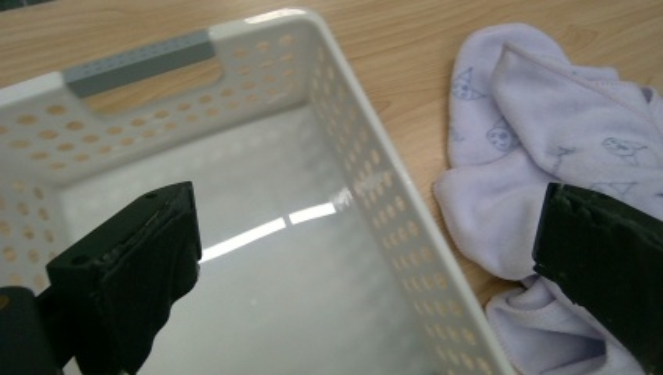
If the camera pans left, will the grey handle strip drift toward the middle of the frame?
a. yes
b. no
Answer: a
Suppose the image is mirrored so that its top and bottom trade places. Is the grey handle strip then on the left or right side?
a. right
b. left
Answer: b
